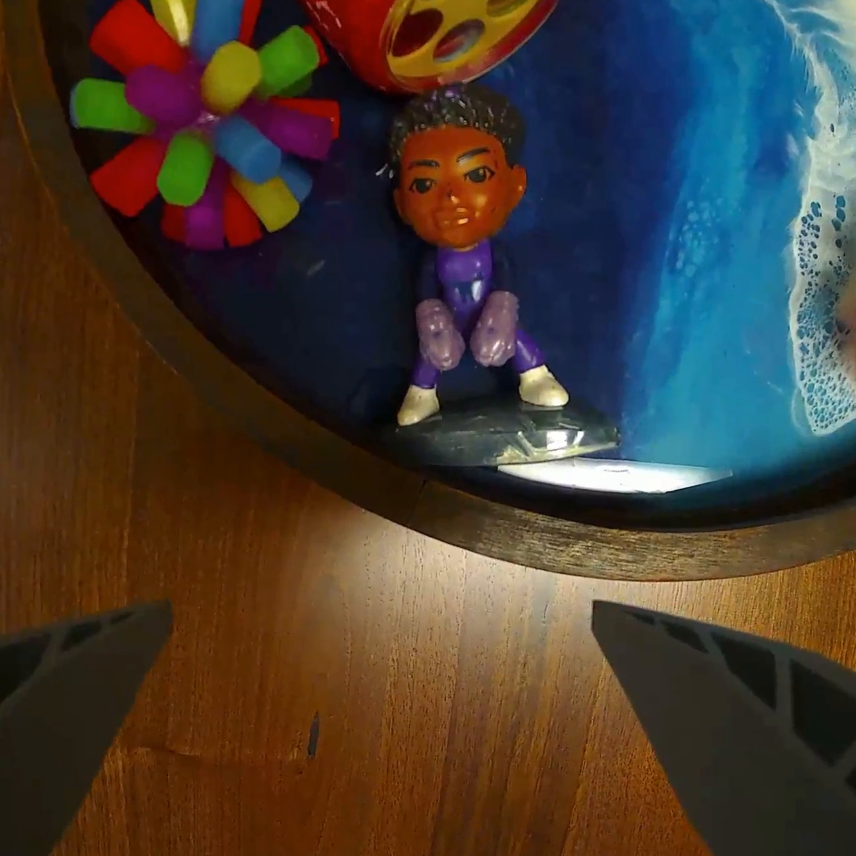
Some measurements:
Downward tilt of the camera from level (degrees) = 85
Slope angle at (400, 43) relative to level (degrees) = 82
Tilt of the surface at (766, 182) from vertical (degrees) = 89
